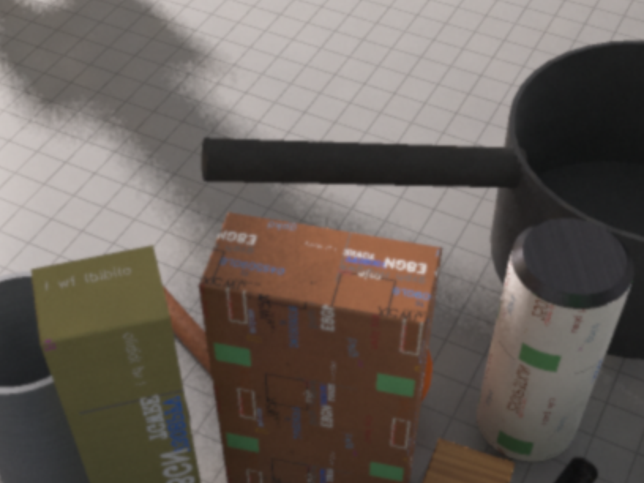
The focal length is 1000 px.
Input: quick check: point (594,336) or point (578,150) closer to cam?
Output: Point (594,336).
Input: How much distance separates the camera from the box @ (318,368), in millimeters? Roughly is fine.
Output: Roughly 392 mm.
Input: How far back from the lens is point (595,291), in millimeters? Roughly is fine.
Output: Roughly 421 mm.
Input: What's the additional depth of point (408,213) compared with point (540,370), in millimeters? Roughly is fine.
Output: Roughly 188 mm.
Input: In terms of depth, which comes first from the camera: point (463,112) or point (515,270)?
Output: Point (515,270).
